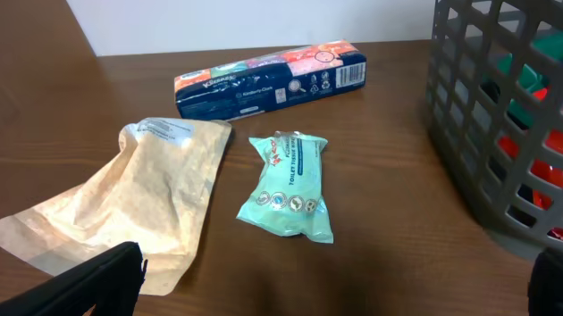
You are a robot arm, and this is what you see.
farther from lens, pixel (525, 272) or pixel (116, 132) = Pixel (116, 132).
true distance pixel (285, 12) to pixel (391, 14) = 0.20 m.
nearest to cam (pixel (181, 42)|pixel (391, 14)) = Pixel (391, 14).
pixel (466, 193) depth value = 0.27 m.
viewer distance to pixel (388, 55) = 0.51 m.
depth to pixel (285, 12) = 0.55 m.
